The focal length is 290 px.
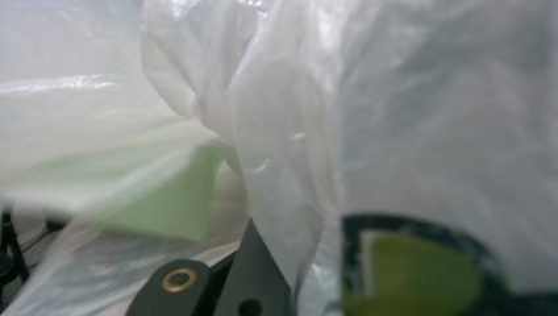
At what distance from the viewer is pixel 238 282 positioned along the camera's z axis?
0.06m

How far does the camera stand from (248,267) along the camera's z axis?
0.223ft

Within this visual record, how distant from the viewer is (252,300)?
2.37 inches
